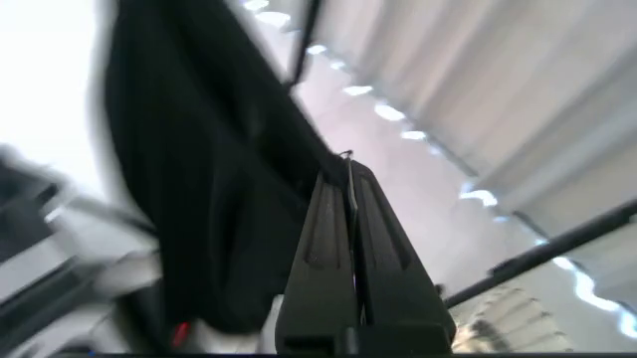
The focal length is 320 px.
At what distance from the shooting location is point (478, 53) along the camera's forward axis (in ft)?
3.807

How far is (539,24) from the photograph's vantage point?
962 mm

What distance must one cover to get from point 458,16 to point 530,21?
0.798ft

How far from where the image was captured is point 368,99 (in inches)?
65.03

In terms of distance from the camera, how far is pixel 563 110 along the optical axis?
1.034 meters

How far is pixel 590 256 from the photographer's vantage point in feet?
4.083

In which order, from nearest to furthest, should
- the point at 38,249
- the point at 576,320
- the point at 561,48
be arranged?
the point at 38,249, the point at 561,48, the point at 576,320

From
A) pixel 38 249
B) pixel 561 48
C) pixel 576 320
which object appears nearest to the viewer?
pixel 38 249

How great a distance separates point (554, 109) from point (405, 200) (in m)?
0.606

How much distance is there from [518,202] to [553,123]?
1.237ft

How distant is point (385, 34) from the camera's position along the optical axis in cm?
138.9

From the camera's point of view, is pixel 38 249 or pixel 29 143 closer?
pixel 38 249

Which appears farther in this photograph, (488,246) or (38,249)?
(488,246)

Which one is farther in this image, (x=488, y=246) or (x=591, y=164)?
(x=488, y=246)

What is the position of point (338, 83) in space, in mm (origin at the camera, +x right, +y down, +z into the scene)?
(123, -492, 1662)

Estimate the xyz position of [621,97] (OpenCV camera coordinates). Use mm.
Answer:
(874, -227, 896)

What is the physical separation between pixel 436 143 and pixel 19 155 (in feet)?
5.363

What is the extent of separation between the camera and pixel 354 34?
1484mm

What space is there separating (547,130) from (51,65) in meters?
1.868

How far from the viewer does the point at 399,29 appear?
52.77 inches

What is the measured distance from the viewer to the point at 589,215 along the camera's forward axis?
1.134 metres

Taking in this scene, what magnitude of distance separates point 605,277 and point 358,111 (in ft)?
4.029

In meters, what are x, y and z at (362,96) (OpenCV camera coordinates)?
(0.246, -0.418, 1.655)
